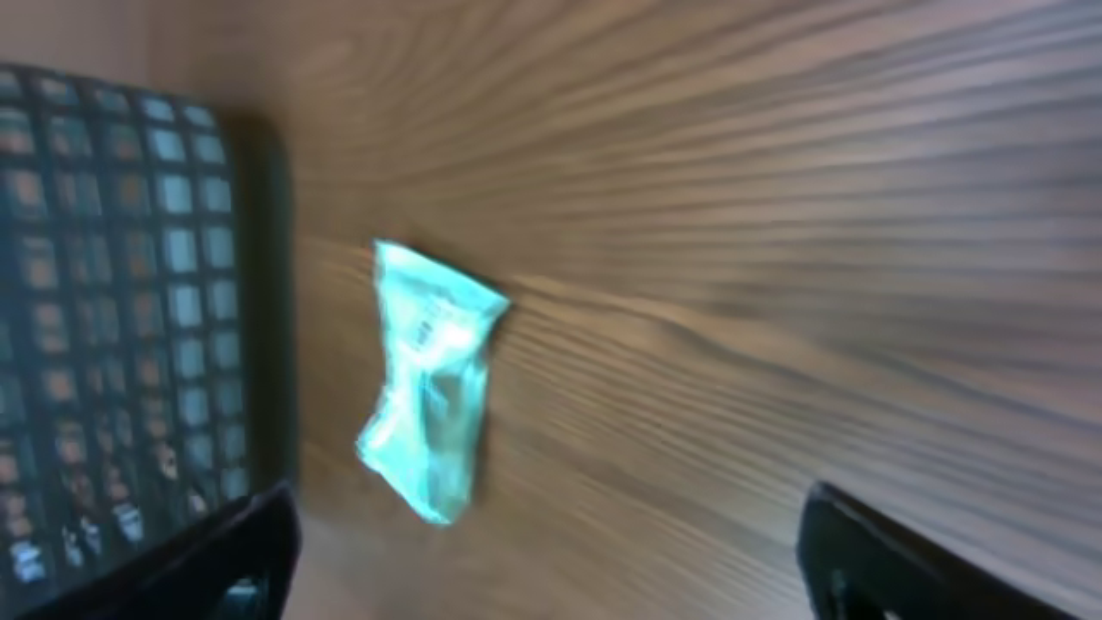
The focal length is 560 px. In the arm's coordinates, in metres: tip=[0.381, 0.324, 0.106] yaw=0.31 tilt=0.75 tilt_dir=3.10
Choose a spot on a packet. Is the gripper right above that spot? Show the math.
Packet: pixel (441, 310)
Where the gripper would land: (781, 366)
Offset right in the picture: about -0.141 m
Offset up in the picture: about 0.002 m
Picture right, in the arm's axes = (cos(yaw), sin(yaw)) = (cos(0.31), sin(0.31)) = (0.952, 0.305)
Picture up, in the arm's axes = (-sin(yaw), cos(yaw)) = (-0.305, 0.952)
Move = offset right * picture right + offset up * picture up = -0.141 * (0.952, 0.305) + 0.002 * (-0.305, 0.952) = (-0.135, -0.041) m
New position = tip + move = (0.381, 0.324) + (-0.135, -0.041) = (0.246, 0.283) m
Distance to move = sqrt((-0.135)^2 + (-0.041)^2) = 0.141 m
Lined up (within 0.02 m)? 0.141 >= 0.02, so no
